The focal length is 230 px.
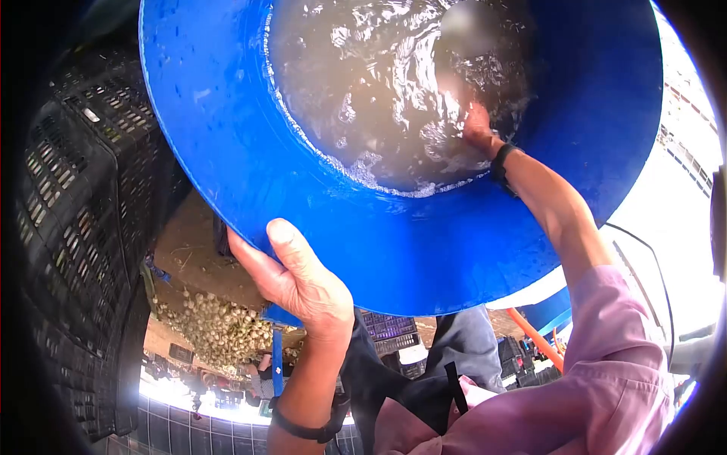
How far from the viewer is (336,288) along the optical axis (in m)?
0.178

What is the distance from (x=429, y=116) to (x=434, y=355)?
48.2 cm

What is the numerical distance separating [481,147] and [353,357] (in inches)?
22.88

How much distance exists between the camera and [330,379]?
200 mm

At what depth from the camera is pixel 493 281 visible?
0.349 metres

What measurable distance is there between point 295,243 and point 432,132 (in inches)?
13.57

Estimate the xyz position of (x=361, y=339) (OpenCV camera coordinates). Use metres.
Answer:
(-0.036, 0.343, 0.630)

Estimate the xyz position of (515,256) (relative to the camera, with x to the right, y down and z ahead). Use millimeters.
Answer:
(254, 60, 358)

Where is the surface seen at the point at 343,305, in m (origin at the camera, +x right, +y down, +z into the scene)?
(-0.024, 0.069, 0.184)

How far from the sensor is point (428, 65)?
1.070ft

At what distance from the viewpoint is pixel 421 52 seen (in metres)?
0.309

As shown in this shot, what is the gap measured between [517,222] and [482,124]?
0.209 metres

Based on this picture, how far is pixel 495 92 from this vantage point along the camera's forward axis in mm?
381

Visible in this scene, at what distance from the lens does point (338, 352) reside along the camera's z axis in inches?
7.63

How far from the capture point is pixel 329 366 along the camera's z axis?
0.633ft

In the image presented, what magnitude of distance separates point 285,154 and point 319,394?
31.1 centimetres

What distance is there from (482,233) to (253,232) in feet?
1.300

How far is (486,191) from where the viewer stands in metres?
0.477
